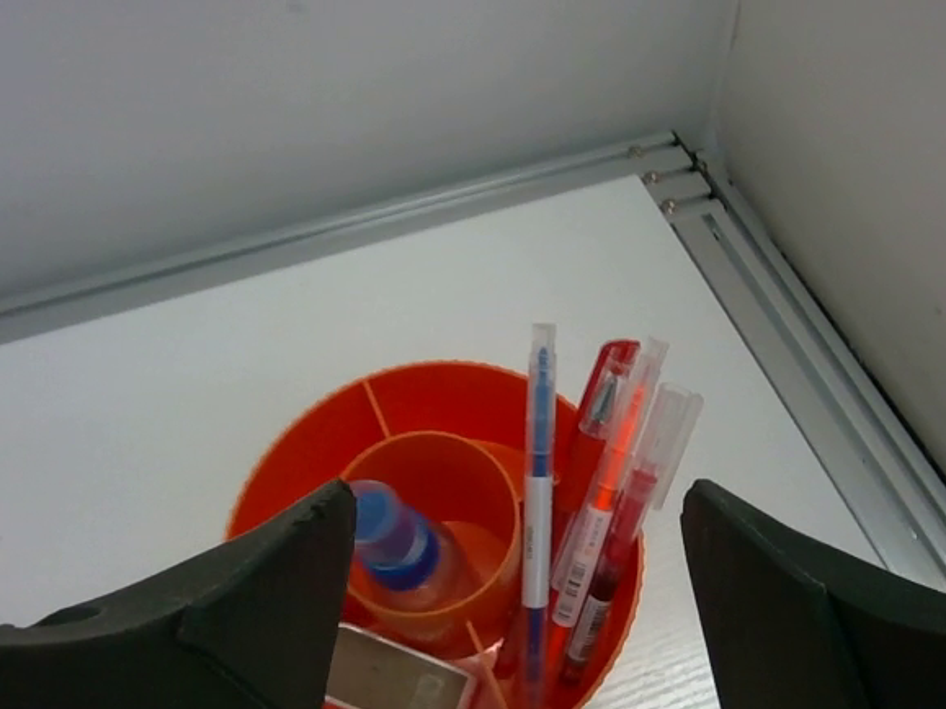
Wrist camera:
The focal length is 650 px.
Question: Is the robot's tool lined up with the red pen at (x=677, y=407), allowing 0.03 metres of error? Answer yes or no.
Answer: no

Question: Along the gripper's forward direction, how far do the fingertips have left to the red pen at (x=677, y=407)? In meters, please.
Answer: ~0.052 metres

